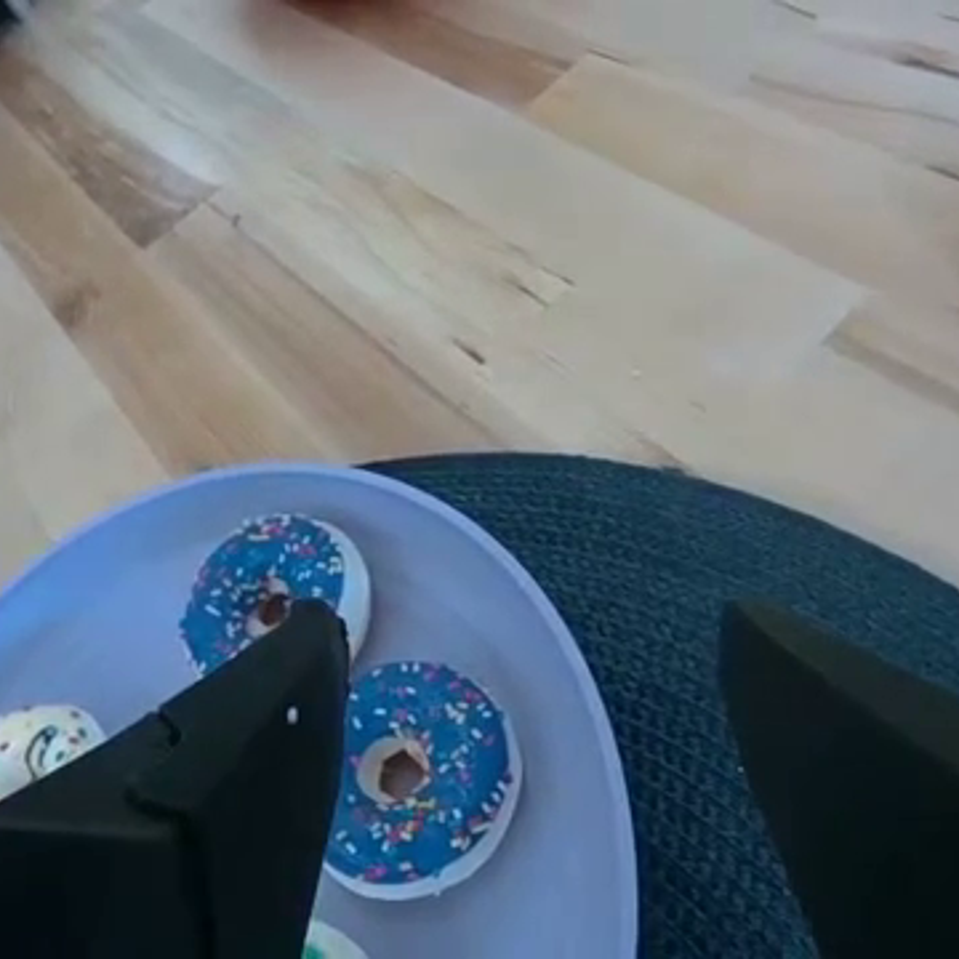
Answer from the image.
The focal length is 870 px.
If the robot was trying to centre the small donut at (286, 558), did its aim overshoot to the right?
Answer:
Yes.
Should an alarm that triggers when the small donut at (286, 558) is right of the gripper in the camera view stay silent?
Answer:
Yes.
